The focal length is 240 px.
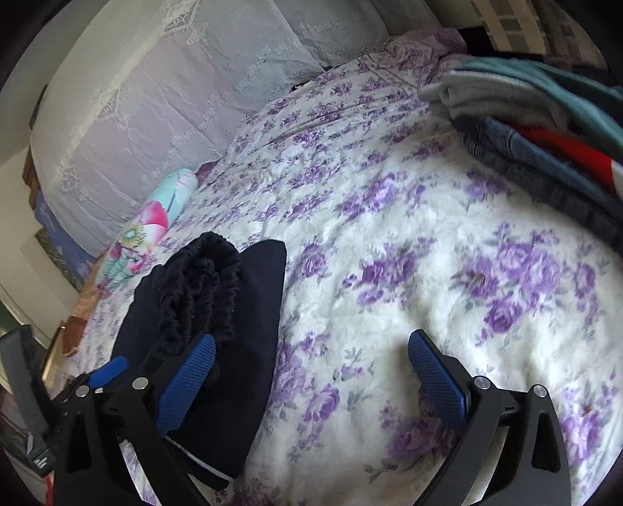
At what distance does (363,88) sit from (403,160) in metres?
0.421

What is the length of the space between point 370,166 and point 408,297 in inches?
7.64

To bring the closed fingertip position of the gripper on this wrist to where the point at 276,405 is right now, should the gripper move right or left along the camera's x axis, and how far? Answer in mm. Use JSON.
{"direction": "left", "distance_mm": 23}

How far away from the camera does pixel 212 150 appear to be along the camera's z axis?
734 millimetres

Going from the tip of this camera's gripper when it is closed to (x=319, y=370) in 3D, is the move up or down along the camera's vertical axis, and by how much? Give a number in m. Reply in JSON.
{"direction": "down", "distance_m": 0.024}

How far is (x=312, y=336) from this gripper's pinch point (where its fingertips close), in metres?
0.020

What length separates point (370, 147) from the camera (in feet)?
1.007

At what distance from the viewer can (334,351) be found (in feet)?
0.429

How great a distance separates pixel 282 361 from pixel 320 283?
0.062 m

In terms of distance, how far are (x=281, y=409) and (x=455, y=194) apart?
19.4 cm

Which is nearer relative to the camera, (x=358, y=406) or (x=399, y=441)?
(x=399, y=441)

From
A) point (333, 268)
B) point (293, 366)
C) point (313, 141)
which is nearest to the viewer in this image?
point (293, 366)

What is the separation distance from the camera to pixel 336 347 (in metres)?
0.132

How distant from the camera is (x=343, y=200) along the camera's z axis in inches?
9.36

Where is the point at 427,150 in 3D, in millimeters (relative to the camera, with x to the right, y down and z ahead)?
(128, -129, 225)

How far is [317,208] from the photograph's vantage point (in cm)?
25.6

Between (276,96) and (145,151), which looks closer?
(276,96)

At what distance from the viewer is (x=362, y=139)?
346 mm

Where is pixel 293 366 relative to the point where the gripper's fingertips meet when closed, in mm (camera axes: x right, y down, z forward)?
(-13, 27, 9)

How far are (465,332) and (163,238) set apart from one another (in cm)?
70.2

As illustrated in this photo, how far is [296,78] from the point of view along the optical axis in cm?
53.8

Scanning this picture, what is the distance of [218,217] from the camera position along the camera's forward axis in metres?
0.441

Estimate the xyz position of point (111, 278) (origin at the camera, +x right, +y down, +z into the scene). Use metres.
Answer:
(-0.668, 0.044, 0.588)

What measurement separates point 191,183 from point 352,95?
1.997ft

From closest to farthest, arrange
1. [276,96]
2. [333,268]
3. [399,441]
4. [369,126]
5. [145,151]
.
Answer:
[399,441]
[333,268]
[369,126]
[276,96]
[145,151]

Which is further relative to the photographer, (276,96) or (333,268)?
(276,96)

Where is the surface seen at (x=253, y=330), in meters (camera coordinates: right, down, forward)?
(-0.040, 0.044, 0.154)
